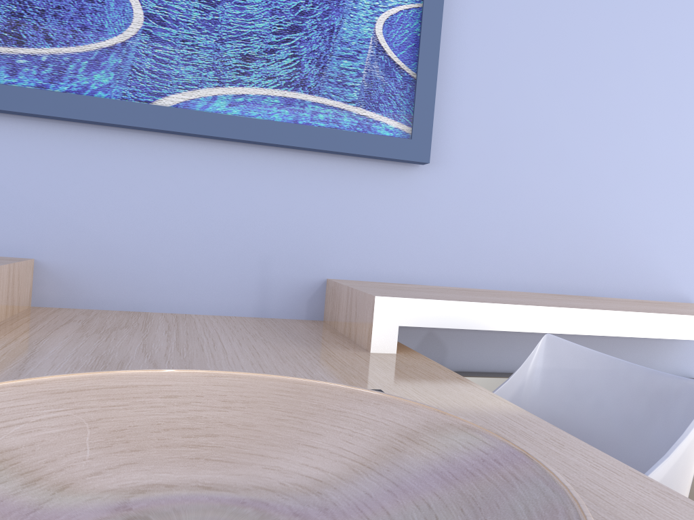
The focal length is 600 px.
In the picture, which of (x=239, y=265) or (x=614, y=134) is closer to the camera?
(x=239, y=265)

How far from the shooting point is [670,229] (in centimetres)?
202

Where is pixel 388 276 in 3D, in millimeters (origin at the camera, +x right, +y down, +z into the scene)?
(121, 49, 1771)

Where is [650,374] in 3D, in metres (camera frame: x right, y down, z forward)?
(0.54, 0.20, 1.06)

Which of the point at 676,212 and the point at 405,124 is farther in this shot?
the point at 676,212

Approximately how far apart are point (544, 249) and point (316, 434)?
150 centimetres

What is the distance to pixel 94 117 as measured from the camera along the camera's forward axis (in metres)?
1.48

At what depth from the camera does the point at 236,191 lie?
5.41 feet

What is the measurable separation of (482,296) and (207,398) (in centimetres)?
107

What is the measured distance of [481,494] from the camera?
431 mm

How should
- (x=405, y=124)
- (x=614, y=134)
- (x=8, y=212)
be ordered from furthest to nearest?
(x=614, y=134)
(x=405, y=124)
(x=8, y=212)

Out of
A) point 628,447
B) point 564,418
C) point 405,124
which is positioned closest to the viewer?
point 628,447

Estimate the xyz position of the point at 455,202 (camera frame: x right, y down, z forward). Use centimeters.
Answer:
(33, -17, 181)

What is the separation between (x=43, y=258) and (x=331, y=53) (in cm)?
93

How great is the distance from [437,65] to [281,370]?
106cm

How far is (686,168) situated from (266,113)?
4.68 ft

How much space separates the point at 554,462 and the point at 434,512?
32cm

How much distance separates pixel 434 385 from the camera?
40.4 inches

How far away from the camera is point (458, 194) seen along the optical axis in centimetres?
182

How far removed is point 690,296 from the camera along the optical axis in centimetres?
206

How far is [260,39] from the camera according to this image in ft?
5.17

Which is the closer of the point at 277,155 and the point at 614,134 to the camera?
the point at 277,155

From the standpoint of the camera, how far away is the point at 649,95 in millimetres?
1972
